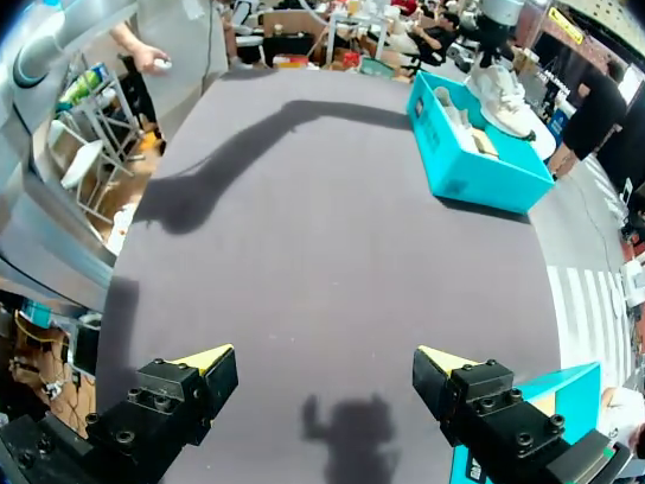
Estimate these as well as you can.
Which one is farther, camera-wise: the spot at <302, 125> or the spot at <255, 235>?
spot at <302, 125>
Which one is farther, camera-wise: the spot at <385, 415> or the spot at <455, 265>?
spot at <455, 265>
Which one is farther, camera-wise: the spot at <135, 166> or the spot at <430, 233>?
spot at <135, 166>
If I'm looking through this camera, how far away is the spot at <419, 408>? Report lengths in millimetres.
300
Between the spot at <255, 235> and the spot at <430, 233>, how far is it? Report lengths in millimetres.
326
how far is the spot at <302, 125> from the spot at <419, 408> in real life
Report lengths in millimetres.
646
